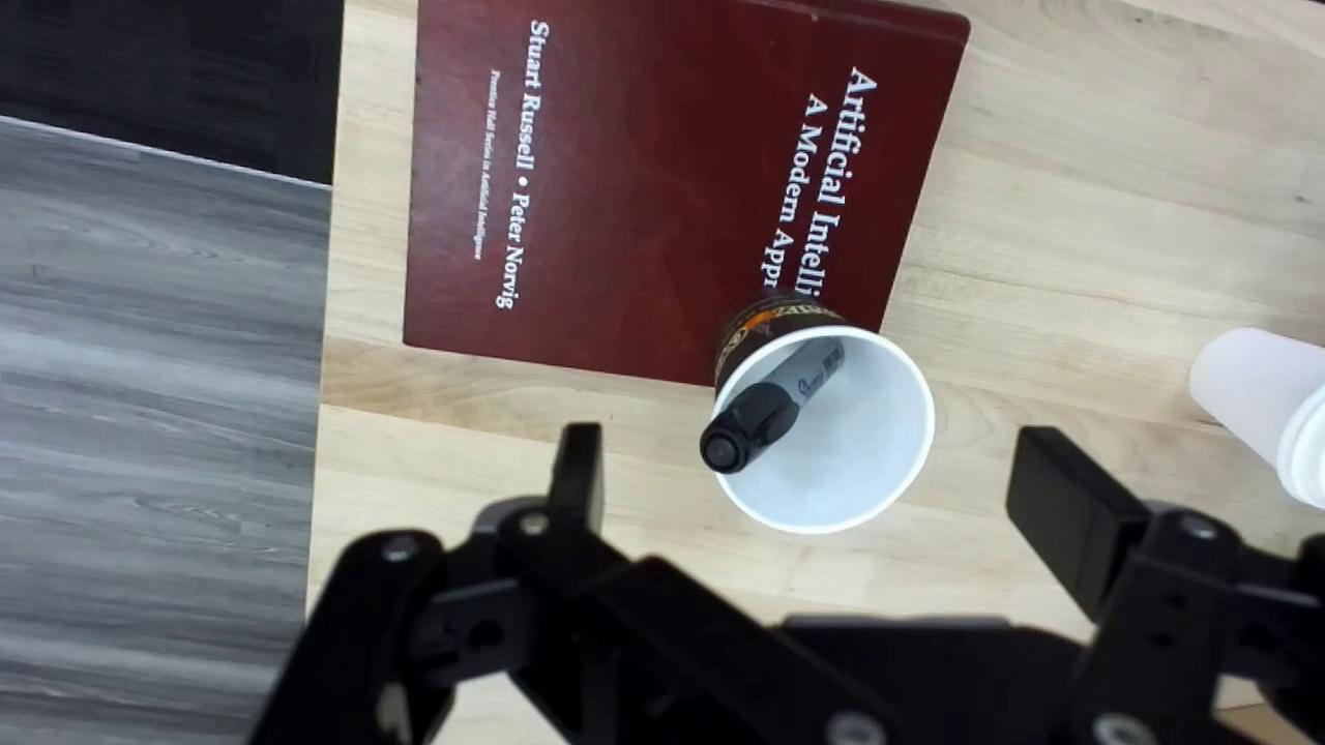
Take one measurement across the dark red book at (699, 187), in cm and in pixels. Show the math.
True size ≈ 24.0 cm
Edge pixels: (414, 173), (917, 198)
Size in the image = √((917 - 414)² + (198 - 173)²) = 504 px
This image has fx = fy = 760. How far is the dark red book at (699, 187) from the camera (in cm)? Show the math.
Depth = focal length × true size / size in the image = 760 × 24.0 / 504 = 36.2 cm
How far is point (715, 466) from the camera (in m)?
0.267
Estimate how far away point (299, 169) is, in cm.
119.4
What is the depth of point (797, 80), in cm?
34.5
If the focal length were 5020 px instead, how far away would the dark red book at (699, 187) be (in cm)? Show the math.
Depth = focal length × true size / size in the image = 5020 × 24.0 / 504 = 239.0 cm
